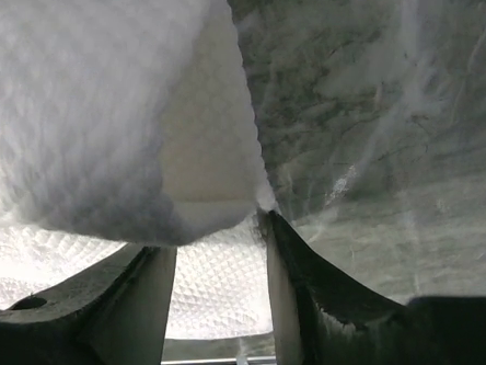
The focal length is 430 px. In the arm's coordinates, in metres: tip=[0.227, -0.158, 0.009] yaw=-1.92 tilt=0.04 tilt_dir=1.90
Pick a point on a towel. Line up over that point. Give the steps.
Towel: at (95, 106)
Spot straight below the gripper: (220, 223)
Error right in the picture ~ -0.013 m
Error up in the picture ~ 0.087 m
Picture right, in the arm's axes = (cos(yaw), sin(yaw)) = (cos(-1.92), sin(-1.92)) = (-0.342, -0.940)
Picture up, in the arm's axes = (-sin(yaw), cos(yaw)) = (0.940, -0.342)
Move = error right * picture right + error up * picture up = -0.013 * (-0.342, -0.940) + 0.087 * (0.940, -0.342) = (0.086, -0.018) m
Target = tip + move = (0.227, -0.158) + (0.086, -0.018) = (0.313, -0.176) m
Distance to move = sqrt(0.086**2 + (-0.018)**2) = 0.088 m
Lined up to begin with (within 0.02 m)? 0.088 >= 0.02, so no
